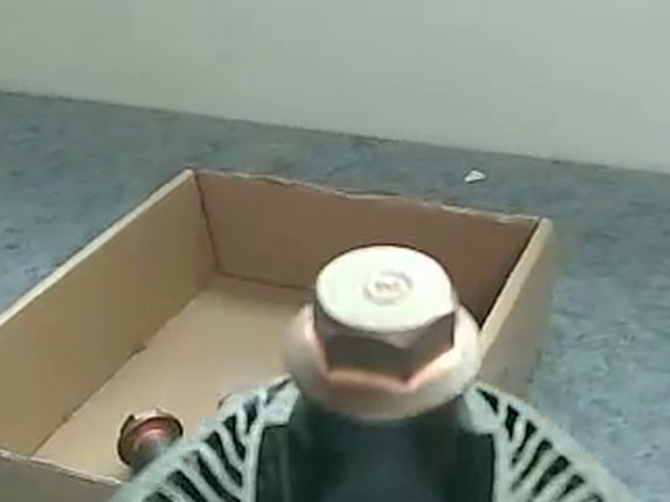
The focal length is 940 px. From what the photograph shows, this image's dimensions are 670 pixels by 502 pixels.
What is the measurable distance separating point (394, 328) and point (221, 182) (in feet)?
0.936

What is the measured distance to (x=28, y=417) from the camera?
12.65 inches

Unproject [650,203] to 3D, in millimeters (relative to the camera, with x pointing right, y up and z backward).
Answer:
(149, 22, -431)

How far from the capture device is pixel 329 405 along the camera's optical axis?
10.7cm

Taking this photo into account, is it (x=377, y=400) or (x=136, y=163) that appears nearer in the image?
(x=377, y=400)

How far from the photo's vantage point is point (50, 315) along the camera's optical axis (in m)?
0.325

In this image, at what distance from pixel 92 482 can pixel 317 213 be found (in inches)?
5.97

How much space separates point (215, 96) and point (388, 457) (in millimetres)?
468

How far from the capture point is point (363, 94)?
0.510 m

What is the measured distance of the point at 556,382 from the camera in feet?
1.087

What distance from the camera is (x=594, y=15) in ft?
1.414

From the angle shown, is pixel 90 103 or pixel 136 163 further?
pixel 90 103

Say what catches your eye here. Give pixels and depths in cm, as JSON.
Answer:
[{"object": "box", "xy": [23, 344], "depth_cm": 31.5}]

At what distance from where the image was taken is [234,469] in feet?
0.347

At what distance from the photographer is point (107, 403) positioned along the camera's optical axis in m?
0.346

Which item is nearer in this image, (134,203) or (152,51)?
(134,203)

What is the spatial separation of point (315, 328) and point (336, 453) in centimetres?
1.5

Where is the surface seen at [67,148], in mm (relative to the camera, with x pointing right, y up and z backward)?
(-148, 57, -544)
